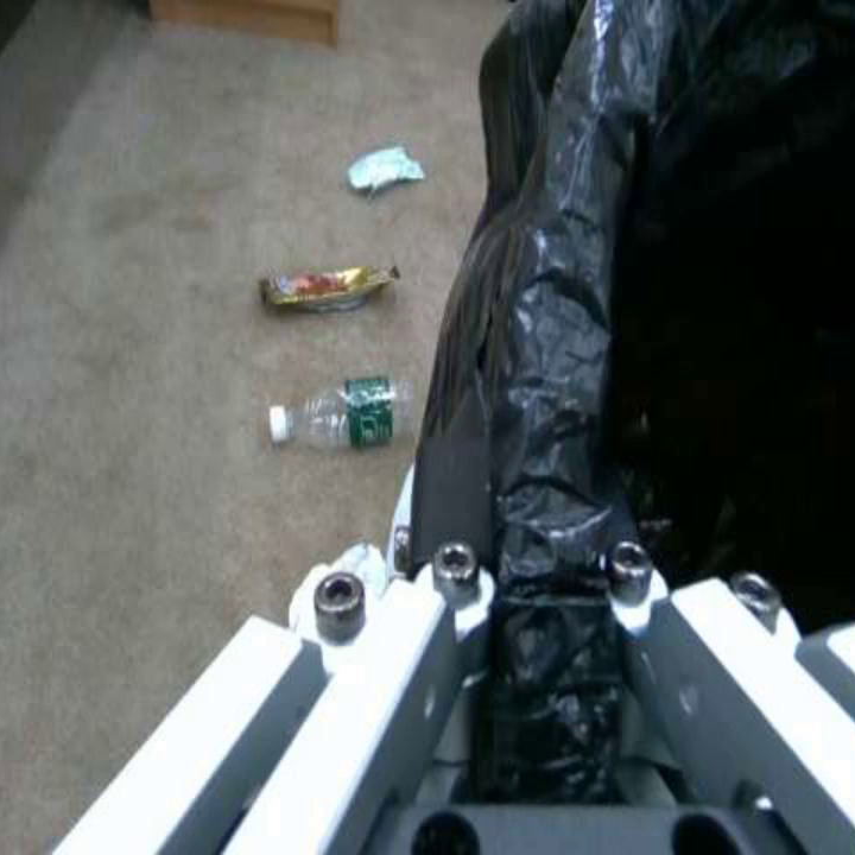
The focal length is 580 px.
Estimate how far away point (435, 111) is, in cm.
121.6
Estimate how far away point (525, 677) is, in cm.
9.1
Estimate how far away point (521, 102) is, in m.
0.183
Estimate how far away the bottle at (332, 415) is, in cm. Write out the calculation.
Physical size ≈ 17.0 cm
Edge pixels: (270, 424), (411, 406)
Size in the image = √((411 − 270)² + (424 − 406)²) = 142 px
Distance from the camera = focal length × physical size / size in the image = 580 × 17.0 / 142 = 69.4 cm
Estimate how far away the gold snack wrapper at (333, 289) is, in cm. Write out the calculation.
Physical size ≈ 18.0 cm
Edge pixels: (261, 298), (387, 284)
Size in the image = √((387 − 261)² + (298 − 284)²) = 127 px
Distance from the camera = focal length × physical size / size in the image = 580 × 18.0 / 127 = 82.2 cm
